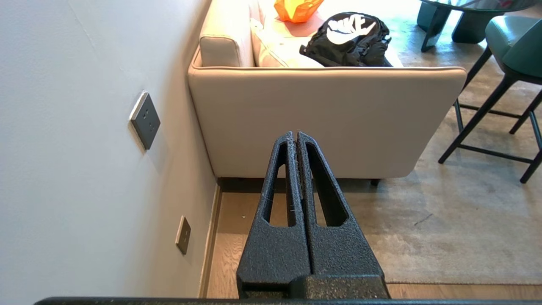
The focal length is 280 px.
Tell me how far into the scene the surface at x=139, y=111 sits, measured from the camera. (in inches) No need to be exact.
20in or so.
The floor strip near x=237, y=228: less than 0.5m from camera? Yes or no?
no
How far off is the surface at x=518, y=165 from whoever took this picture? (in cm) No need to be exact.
Maybe 141cm.
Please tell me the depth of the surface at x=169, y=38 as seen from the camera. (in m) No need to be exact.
I'd say 0.67m.
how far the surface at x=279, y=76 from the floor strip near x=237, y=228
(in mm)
approx 698mm
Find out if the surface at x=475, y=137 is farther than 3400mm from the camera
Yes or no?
no
